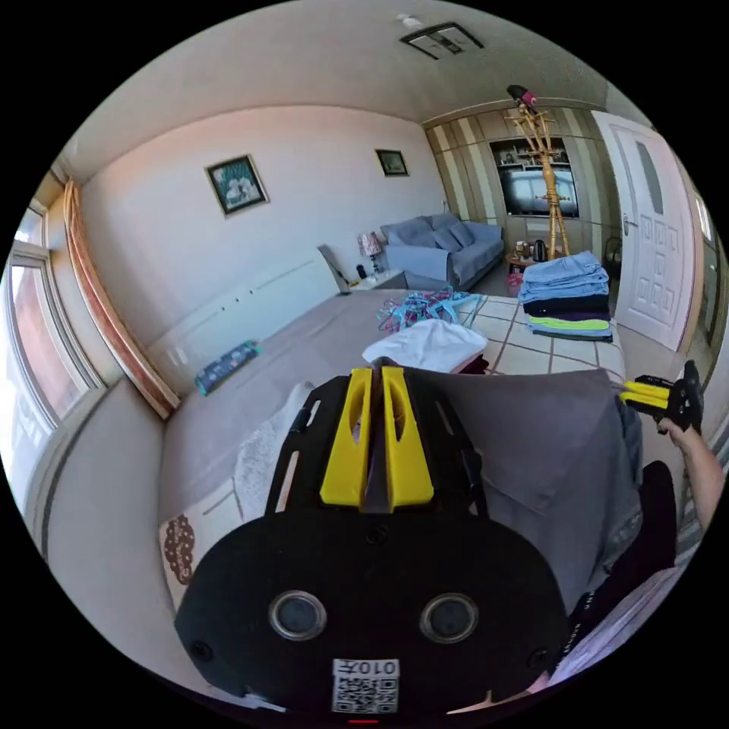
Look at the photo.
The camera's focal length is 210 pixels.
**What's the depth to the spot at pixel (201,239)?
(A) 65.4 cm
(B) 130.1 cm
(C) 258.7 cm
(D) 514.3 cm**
B

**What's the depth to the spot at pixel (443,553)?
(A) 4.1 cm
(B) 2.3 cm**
A

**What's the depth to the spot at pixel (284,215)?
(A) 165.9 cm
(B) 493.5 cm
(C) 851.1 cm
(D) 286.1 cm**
A

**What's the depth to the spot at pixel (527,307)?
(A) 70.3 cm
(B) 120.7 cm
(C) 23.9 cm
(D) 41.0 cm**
A

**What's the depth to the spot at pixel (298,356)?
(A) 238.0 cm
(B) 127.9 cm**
B

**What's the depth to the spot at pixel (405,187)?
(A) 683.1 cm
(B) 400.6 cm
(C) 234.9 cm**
C

